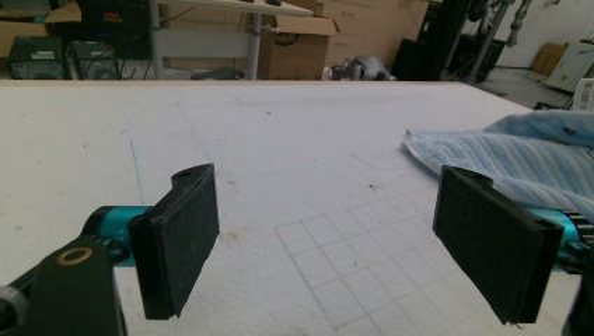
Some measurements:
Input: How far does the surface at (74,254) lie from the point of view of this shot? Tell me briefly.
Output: The surface at (74,254) appears at a camera distance of 2.4 in.
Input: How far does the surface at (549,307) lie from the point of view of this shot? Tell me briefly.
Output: The surface at (549,307) appears at a camera distance of 7.0 in.
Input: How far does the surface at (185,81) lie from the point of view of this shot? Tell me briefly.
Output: The surface at (185,81) appears at a camera distance of 15.6 in.
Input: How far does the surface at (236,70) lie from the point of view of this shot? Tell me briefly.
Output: The surface at (236,70) appears at a camera distance of 91.8 in.
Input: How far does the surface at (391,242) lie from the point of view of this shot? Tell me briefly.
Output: The surface at (391,242) appears at a camera distance of 8.0 in.
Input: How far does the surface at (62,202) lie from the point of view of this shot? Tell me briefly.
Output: The surface at (62,202) appears at a camera distance of 7.3 in.
